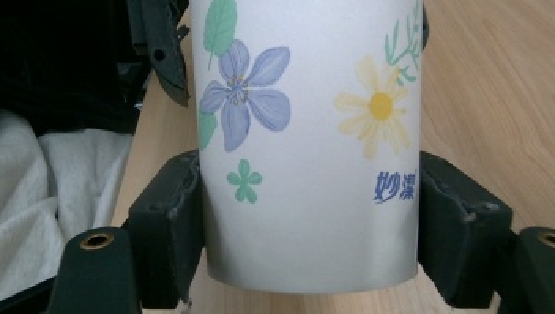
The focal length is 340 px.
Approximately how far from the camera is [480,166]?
23.6 centimetres

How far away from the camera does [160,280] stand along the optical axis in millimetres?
65

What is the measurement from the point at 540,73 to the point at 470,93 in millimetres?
63

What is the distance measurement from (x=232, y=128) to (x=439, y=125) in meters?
0.236

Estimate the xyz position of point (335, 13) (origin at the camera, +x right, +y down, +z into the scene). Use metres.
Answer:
(0.011, -0.027, 0.064)

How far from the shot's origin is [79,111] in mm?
311

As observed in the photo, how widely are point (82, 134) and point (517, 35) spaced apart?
1.356 feet

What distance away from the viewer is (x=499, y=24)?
33.1 cm

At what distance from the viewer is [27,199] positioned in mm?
252

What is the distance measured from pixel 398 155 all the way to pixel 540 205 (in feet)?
0.658

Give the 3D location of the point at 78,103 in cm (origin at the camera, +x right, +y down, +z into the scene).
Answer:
(-18.1, -4.9, 30.8)

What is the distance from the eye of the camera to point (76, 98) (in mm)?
306

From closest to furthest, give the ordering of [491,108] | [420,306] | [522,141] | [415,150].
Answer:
[415,150] < [420,306] < [522,141] < [491,108]

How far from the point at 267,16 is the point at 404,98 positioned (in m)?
0.032

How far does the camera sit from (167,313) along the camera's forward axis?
0.203m

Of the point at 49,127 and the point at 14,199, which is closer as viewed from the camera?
the point at 14,199

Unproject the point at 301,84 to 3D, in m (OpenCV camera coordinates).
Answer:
(0.005, -0.014, 0.066)

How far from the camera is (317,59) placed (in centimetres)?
6.5

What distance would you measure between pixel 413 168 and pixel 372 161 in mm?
12

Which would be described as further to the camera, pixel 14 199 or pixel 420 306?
pixel 14 199

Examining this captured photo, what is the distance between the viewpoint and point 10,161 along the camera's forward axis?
0.847 ft

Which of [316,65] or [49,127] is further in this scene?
[49,127]

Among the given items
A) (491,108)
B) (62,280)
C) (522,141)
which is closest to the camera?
(62,280)
